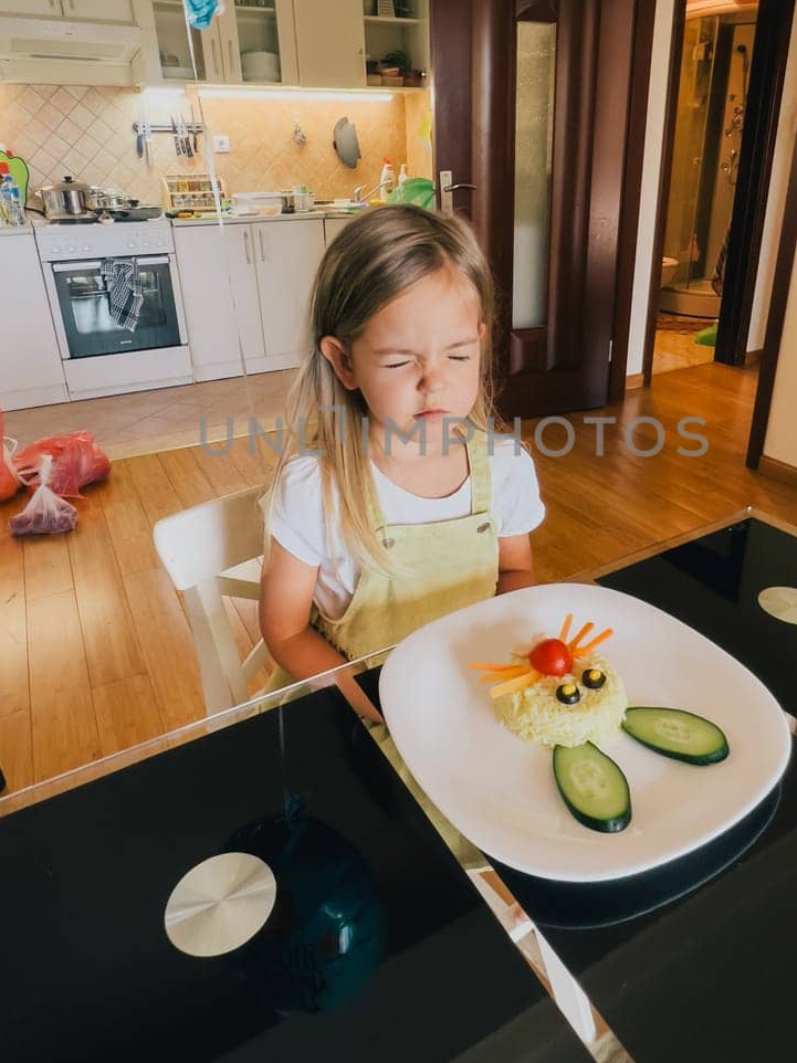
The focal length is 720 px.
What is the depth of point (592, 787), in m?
0.572
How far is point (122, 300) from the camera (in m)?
3.469
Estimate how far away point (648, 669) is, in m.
0.624
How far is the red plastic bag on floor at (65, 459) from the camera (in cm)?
257.4
